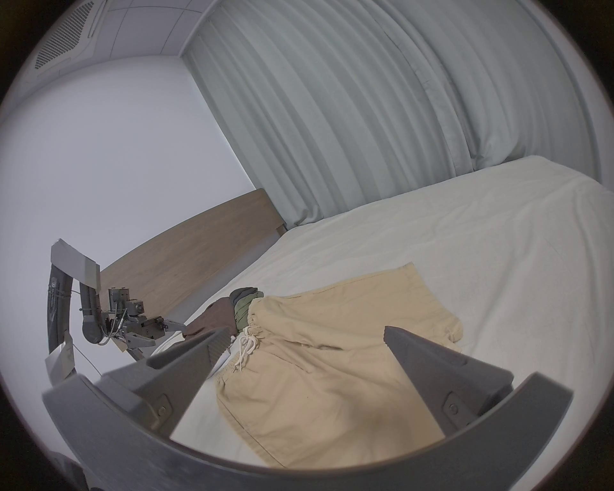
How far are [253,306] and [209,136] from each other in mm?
1504

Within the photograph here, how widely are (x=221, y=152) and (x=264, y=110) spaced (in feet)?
1.70

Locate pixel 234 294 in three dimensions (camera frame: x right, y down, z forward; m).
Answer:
(-0.284, 0.191, 0.609)

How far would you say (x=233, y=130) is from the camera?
1.18m

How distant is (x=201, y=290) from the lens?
887 millimetres

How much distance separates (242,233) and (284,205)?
1.395 ft

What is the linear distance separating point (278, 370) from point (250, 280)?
1.929 ft

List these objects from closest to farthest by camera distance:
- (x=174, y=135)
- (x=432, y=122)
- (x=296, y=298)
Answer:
(x=296, y=298) < (x=432, y=122) < (x=174, y=135)

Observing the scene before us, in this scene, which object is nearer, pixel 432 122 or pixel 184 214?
pixel 432 122

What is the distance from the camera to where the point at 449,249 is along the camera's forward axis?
0.33 meters

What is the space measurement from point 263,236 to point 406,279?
116.1 centimetres

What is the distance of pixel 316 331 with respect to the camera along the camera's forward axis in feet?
0.85

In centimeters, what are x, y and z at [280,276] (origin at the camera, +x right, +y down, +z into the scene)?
(-11.0, 13.0, 69.4)

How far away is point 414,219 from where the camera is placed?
55.5cm

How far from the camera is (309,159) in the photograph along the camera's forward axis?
114.6 cm

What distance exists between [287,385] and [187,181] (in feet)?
4.38

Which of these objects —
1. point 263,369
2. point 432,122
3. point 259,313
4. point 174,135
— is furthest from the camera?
point 174,135

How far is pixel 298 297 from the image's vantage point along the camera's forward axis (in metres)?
0.48

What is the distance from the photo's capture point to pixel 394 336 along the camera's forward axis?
7.6 cm

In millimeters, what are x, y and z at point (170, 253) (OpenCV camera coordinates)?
(-795, 38, 801)

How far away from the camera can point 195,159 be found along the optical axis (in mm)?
1052

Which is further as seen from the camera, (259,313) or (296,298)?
(296,298)

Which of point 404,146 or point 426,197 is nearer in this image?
point 426,197
